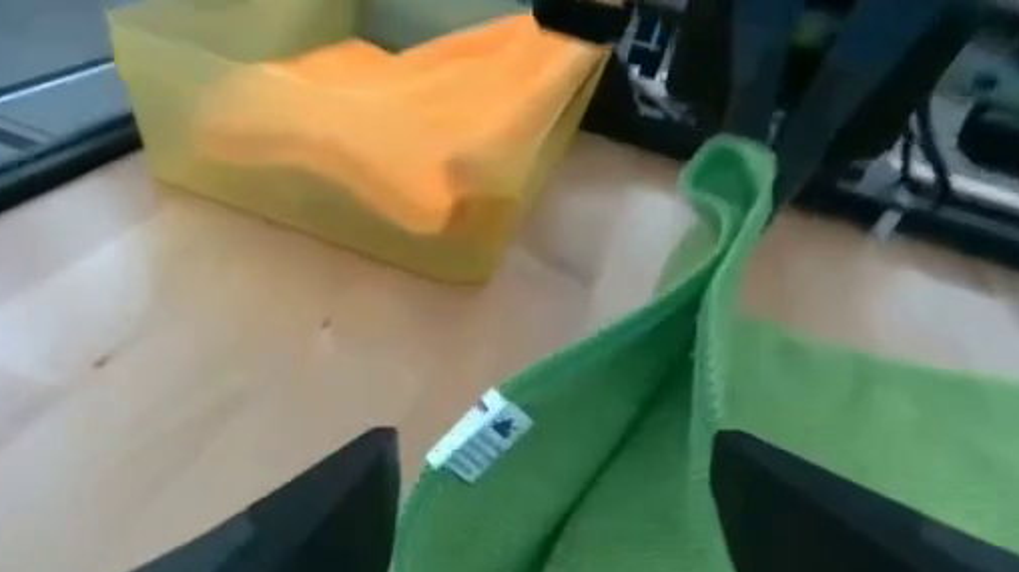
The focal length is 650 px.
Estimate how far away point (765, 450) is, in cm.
9.3
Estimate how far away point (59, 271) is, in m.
0.244
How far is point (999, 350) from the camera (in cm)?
35.7
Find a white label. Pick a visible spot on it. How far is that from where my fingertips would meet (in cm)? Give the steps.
Where the fingertips would meet: pixel (547, 473), depth ~ 10.9 cm
White label: pixel (482, 436), depth ~ 14.3 cm
Forward = object depth - fingertip depth = 14.3 - 10.9 = 3.4 cm
Right of the fingertips ~ -1.1 cm
Down from the fingertips ~ -0.2 cm
Total distance = sqrt(forward**2 + right**2 + down**2) = sqrt(3.4**2 + (-1.1)**2 + (-0.2)**2) = 3.6 cm
